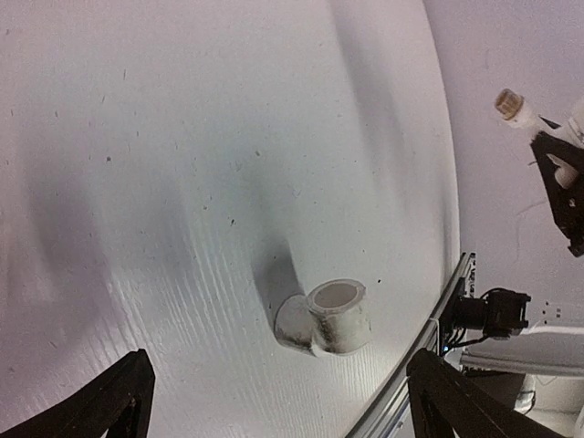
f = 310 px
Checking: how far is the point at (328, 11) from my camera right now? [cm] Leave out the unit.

24.5

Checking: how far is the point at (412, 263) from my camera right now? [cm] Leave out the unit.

38.3

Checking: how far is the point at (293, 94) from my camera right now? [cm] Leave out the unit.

20.6

